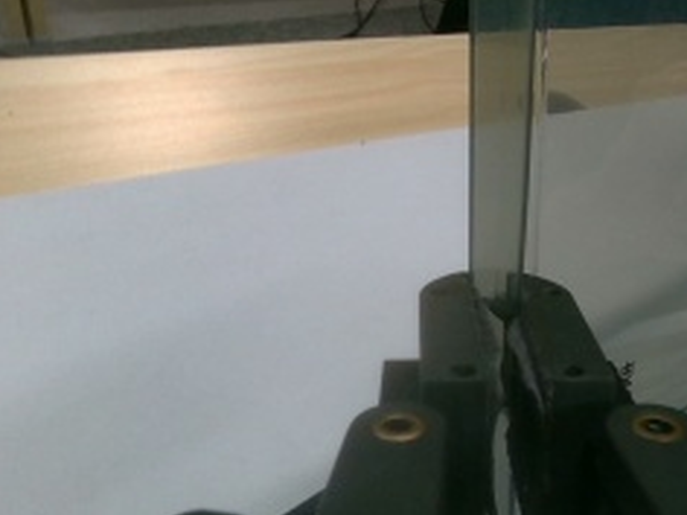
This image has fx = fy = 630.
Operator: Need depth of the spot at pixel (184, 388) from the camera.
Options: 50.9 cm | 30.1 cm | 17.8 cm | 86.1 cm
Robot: 17.8 cm
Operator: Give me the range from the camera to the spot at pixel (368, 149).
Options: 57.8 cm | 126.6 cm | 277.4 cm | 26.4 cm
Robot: 26.4 cm
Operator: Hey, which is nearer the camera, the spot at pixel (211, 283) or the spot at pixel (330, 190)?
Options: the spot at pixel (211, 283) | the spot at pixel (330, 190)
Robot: the spot at pixel (211, 283)
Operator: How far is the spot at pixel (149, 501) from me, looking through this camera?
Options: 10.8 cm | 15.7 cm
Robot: 15.7 cm
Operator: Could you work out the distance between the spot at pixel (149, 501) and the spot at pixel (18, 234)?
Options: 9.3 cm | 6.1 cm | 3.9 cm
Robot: 9.3 cm
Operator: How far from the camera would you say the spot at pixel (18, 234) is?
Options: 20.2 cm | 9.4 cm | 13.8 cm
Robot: 20.2 cm
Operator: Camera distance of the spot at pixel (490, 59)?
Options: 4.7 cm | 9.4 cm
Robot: 9.4 cm
